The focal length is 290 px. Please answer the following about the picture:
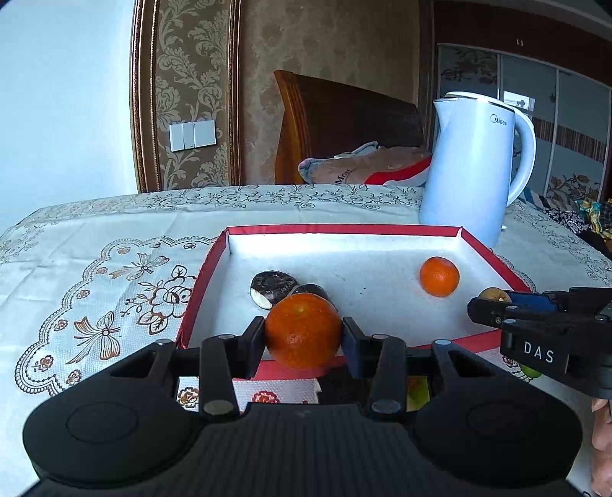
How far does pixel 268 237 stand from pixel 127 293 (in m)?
0.17

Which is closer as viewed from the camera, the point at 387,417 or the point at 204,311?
the point at 387,417

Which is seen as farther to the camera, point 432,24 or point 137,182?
point 432,24

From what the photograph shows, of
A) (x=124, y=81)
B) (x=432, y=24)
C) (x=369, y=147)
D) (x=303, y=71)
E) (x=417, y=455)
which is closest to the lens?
(x=417, y=455)

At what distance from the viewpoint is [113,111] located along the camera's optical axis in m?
0.64

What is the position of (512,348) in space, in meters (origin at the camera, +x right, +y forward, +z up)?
(0.109, 0.114, -0.049)

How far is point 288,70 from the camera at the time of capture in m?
1.12

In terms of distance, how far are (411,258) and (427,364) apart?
26.8 centimetres

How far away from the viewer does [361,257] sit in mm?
339

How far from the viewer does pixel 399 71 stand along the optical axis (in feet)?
6.36

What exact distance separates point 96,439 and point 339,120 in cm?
152.5

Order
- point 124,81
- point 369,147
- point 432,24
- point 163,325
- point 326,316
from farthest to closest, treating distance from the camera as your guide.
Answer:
point 432,24, point 369,147, point 124,81, point 163,325, point 326,316

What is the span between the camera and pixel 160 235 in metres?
0.39

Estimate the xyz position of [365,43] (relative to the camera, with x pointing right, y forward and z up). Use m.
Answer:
(0.408, 1.478, 1.388)

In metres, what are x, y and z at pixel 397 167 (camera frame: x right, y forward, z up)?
(0.467, 1.319, 0.428)

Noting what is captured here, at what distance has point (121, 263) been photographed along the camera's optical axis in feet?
1.04

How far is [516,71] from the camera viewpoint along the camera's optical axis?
212.5 centimetres

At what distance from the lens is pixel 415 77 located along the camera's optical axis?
2.22m

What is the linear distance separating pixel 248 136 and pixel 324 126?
1.257 ft

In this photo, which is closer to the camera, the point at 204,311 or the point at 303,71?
the point at 204,311

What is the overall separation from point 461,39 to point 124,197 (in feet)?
12.66

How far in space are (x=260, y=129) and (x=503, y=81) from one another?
126.15 inches

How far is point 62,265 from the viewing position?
0.30 metres
